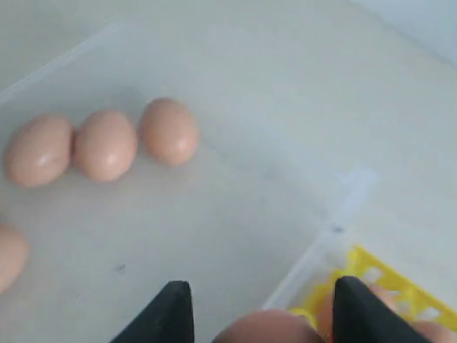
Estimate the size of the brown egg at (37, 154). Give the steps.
Physical size ≈ 5.2 cm
Edge pixels: (34, 185), (42, 114)
Size in the image = √((42 − 34)² + (185 − 114)²) = 71 px
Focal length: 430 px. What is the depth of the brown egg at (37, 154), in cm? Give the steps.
Distance from the camera = focal length × physical size ÷ size in the image = 430 × 5.2 ÷ 71 = 31.5 cm
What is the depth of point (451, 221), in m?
0.374
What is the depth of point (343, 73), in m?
0.440
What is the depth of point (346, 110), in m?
0.417
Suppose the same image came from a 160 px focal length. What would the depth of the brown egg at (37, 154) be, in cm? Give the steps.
Distance from the camera = focal length × physical size ÷ size in the image = 160 × 5.2 ÷ 71 = 11.7 cm
